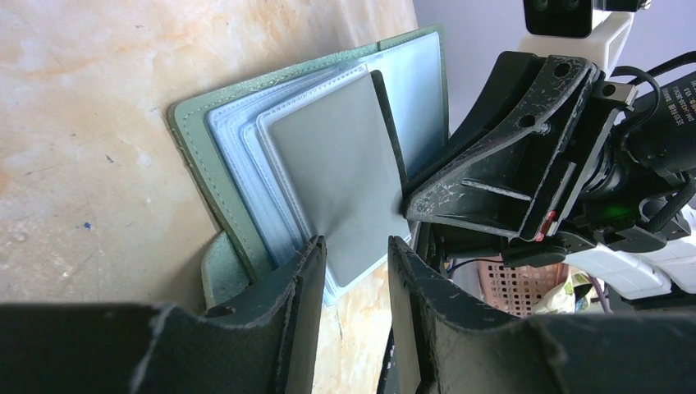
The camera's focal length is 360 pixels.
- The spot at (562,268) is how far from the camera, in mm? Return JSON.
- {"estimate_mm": 704}
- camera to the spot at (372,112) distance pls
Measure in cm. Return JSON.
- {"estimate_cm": 15.2}
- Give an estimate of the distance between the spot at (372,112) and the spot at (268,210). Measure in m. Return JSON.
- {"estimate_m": 0.061}
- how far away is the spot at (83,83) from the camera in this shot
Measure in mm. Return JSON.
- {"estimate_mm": 81}
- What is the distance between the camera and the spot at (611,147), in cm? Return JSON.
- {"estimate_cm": 23.6}
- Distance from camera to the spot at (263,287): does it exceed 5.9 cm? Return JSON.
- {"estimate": true}
